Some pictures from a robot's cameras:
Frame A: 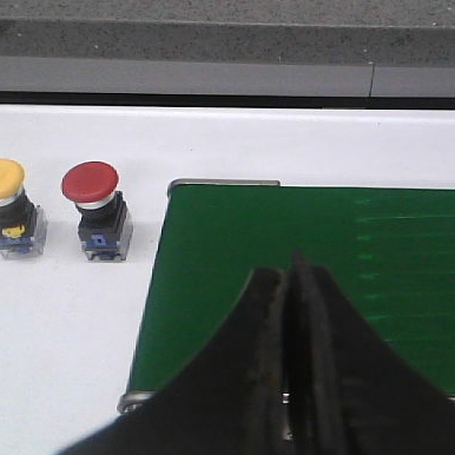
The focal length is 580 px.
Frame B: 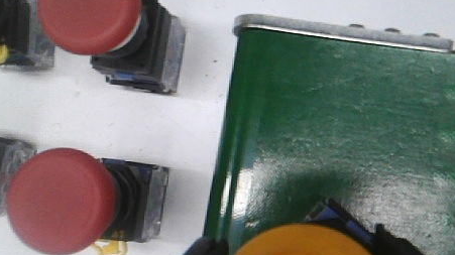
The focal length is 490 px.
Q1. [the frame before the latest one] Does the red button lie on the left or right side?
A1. left

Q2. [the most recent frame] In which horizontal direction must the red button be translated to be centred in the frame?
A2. right

